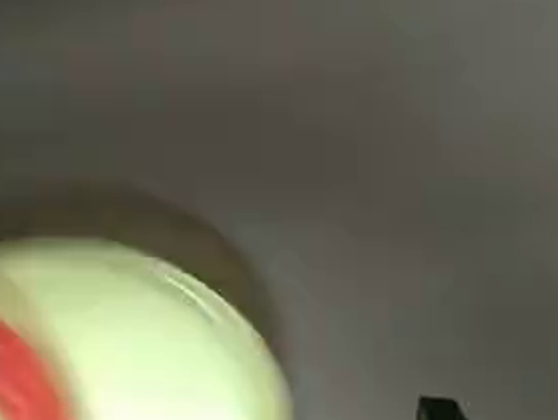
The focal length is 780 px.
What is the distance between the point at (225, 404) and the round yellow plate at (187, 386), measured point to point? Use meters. 0.021 meters.
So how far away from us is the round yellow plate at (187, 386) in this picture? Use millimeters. 374 millimeters.
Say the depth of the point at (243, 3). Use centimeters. 31.1 centimeters.
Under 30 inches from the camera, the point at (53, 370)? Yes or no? Yes.
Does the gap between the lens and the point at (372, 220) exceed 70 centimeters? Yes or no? No.
